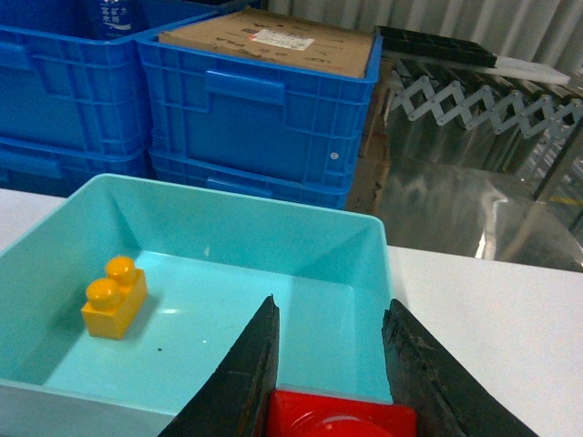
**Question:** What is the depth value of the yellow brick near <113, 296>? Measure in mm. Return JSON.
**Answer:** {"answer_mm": 318}

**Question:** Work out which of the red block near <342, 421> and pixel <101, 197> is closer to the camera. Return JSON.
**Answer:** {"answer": "red block near <342, 421>"}

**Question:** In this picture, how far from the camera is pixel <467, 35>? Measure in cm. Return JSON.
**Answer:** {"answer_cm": 172.6}

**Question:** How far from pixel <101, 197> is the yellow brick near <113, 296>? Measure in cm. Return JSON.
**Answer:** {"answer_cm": 13.2}

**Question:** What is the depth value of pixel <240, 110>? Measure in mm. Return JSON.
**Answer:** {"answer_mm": 491}

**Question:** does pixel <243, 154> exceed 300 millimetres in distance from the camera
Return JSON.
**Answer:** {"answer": true}

